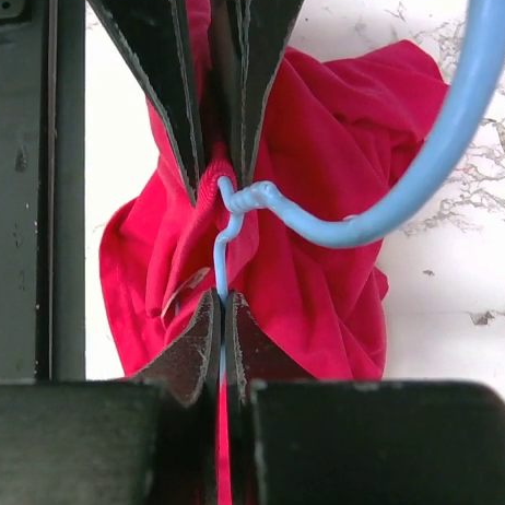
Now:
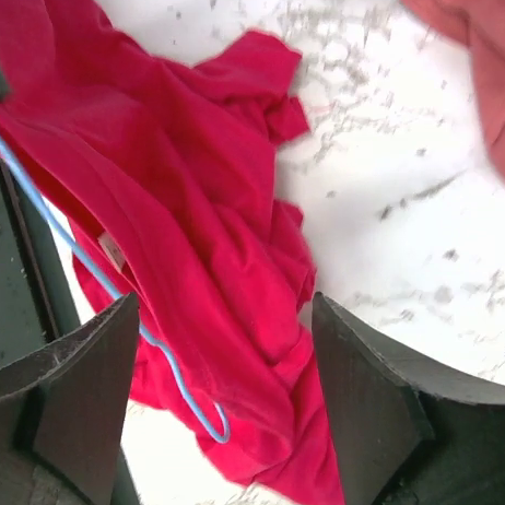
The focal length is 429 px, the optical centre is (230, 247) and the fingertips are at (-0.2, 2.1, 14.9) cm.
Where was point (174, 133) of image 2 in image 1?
[275, 144]
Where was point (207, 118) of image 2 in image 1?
[329, 136]
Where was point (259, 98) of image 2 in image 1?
[394, 133]
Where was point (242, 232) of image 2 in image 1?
[321, 302]
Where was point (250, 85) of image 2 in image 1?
[393, 115]
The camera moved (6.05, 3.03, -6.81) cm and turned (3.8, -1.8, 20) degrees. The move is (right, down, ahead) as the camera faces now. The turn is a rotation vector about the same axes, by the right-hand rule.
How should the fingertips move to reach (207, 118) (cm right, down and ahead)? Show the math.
Same point in image 1: (329, 136)
Lens distortion: small
With the camera's turn undone = (329, 136) rotated by (-3.8, 1.8, -20) degrees = (302, 136)
Disparity in x = 302 - 207 = 95 px
Pixels from centre = 302 - 230 = 72 px
Depth = (focal length * move right - pixels from centre * move ahead) / disparity = (429 * 6.05 - 72 * (-6.81)) / 95 = (2595.45 - (-490.32)) / 95 = 3085.77 / 95 = 32.5 cm
Right of the camera = (x - centre x) * depth / focal length = (207 - 230) * 32.5 / 429 = -1.7 cm
Down from the camera = (y - centre y) * depth / focal length = (118 - 247) * 32.5 / 429 = -9.8 cm
From the fingertips = (right, down, depth) - fingertips = (-1.7, -9.8, 32.5) - (-0.2, 2.1, 14.9) = (-1.5, -11.9, 17.6) cm
If I closed now, would that point be between the fingertips? no
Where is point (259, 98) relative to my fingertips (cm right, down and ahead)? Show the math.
Same point in image 1: (394, 133)
Lens distortion: small
With the camera's turn undone = (394, 133) rotated by (-3.8, 1.8, -20) degrees = (362, 111)
Disparity in x = 362 - 259 = 103 px
Pixels from centre = 362 - 230 = 132 px
Depth = (focal length * move right - pixels from centre * move ahead) / disparity = (429 * 6.05 - 132 * (-6.81)) / 103 = (2595.45 - (-898.92)) / 103 = 3494.37 / 103 = 33.9 cm
Right of the camera = (x - centre x) * depth / focal length = (259 - 230) * 33.9 / 429 = 2.3 cm
Down from the camera = (y - centre y) * depth / focal length = (98 - 247) * 33.9 / 429 = -11.8 cm
From the fingertips = (right, down, depth) - fingertips = (2.3, -11.8, 33.9) - (-0.2, 2.1, 14.9) = (2.5, -13.9, 19.0) cm
If I closed now, would that point be between the fingertips? no
